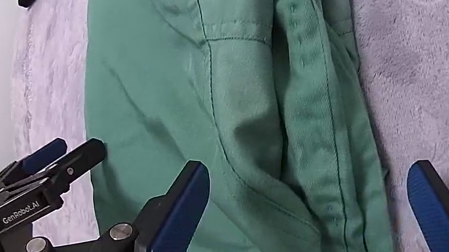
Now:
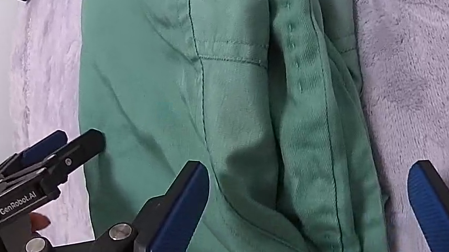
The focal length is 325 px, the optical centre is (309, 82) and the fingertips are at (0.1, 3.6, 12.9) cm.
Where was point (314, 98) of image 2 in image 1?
[316, 72]
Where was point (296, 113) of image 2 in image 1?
[299, 87]
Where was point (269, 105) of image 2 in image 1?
[273, 80]
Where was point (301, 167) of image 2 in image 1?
[304, 138]
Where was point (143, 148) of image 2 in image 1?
[150, 135]
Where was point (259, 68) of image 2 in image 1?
[264, 46]
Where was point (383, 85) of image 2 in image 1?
[379, 62]
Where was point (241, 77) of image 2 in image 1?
[247, 53]
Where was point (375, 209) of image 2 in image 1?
[375, 180]
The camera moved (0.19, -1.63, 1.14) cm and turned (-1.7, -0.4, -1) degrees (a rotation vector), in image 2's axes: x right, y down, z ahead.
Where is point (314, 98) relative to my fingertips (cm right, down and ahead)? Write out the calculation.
In image 1: (316, 72)
Lens distortion: small
With the camera's turn undone = (316, 72) rotated by (1.7, 0.4, 1) degrees = (319, 62)
Parallax in y = 62 - 98 = -36 px
Pixels from centre = 62 - 82 = -20 px
Depth = (focal length · move down - pixels from centre · move ahead) / parallax = (325 · (-1.63) - (-20) · 1.14) / (-36) = (-529.75 - (-22.8)) / (-36) = -506.95 / (-36) = 14.1 cm
Right of the camera = (x - centre x) · depth / focal length = (314 - 309) · 14.1 / 325 = 0.2 cm
Down from the camera = (y - centre y) · depth / focal length = (98 - 82) · 14.1 / 325 = 0.7 cm
From the fingertips = (right, down, depth) - fingertips = (0.2, 0.7, 14.1) - (0.1, 3.6, 12.9) = (0.1, -2.9, 1.2) cm
Would closing now pinch that exact spot? no
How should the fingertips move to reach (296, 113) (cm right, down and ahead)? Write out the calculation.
In image 1: (299, 87)
Lens distortion: small
With the camera's turn undone = (299, 87) rotated by (1.7, 0.4, 1) degrees = (301, 77)
Parallax in y = 77 - 113 = -36 px
Pixels from centre = 77 - 82 = -5 px
Depth = (focal length · move down - pixels from centre · move ahead) / parallax = (325 · (-1.63) - (-5) · 1.14) / (-36) = (-529.75 - (-5.7)) / (-36) = -524.05 / (-36) = 14.6 cm
Right of the camera = (x - centre x) · depth / focal length = (296 - 309) · 14.6 / 325 = -0.6 cm
Down from the camera = (y - centre y) · depth / focal length = (113 - 82) · 14.6 / 325 = 1.4 cm
From the fingertips = (right, down, depth) - fingertips = (-0.6, 1.4, 14.6) - (0.1, 3.6, 12.9) = (-0.7, -2.2, 1.7) cm
Would closing now pinch that exact spot? no
